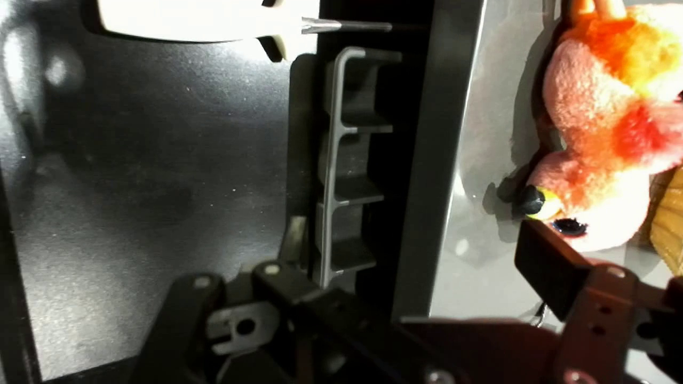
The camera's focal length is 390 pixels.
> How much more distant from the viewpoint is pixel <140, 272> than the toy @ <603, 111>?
approx. 6.7 centimetres
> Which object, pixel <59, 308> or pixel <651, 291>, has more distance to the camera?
pixel <59, 308>
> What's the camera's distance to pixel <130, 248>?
approx. 29.3 centimetres
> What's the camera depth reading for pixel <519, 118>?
approx. 27.7 centimetres
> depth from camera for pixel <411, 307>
approx. 29.6 centimetres
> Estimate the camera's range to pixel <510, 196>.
approx. 29.7 centimetres
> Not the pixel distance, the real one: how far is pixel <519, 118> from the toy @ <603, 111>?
approx. 5.2 centimetres
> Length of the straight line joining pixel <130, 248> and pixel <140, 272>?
approx. 2.2 centimetres
